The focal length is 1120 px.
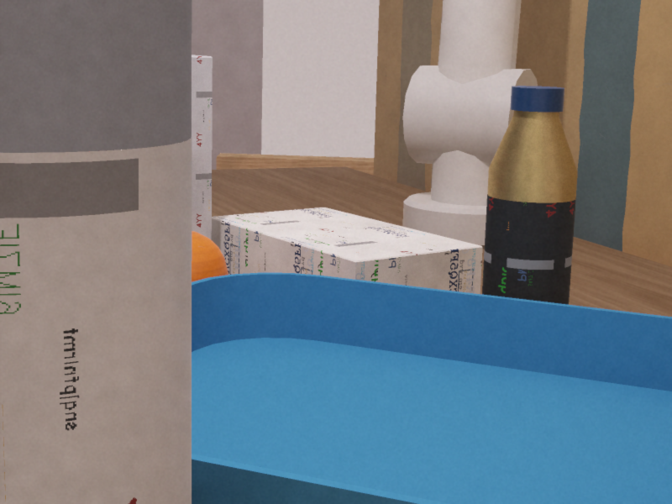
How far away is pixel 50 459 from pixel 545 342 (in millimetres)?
387

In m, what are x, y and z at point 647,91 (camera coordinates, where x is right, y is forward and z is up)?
(0.283, 1.023, 0.146)

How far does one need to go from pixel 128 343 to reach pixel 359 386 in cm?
31.6

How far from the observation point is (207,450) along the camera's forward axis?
49.0cm

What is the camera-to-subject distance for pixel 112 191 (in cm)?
26.8

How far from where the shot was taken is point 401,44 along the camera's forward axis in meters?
1.485

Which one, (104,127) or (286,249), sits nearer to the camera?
(104,127)

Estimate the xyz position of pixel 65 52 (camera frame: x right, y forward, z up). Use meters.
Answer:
(-0.061, 0.255, 0.045)

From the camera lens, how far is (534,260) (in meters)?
0.635

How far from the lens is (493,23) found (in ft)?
3.198

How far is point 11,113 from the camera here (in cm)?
25.4

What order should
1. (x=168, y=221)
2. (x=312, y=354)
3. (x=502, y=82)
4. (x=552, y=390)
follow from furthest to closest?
(x=502, y=82) > (x=312, y=354) > (x=552, y=390) > (x=168, y=221)

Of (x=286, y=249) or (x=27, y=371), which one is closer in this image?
(x=27, y=371)

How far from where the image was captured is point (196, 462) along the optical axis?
0.376 meters

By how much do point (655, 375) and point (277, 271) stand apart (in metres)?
0.286

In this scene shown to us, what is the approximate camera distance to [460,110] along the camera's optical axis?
0.975m

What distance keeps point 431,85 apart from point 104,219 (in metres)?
0.753
